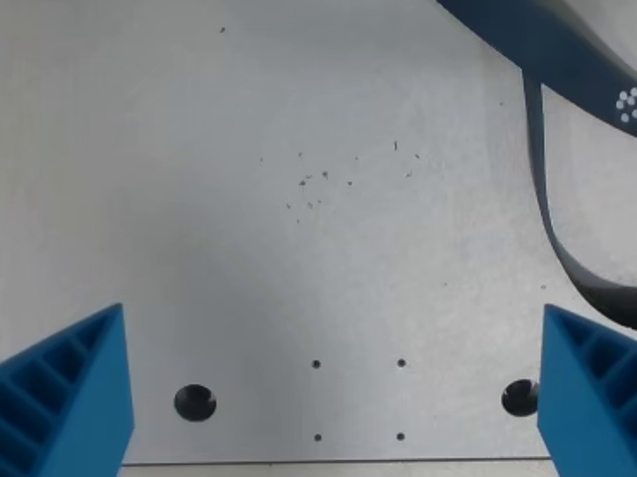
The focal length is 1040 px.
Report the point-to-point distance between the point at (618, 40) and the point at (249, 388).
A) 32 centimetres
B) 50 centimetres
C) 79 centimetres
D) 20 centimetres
D)
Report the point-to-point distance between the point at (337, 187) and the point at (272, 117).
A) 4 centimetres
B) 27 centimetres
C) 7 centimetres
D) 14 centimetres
A)
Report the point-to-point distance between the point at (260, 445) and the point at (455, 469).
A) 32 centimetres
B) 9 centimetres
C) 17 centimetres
B)
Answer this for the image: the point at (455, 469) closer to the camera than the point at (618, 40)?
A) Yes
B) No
B)
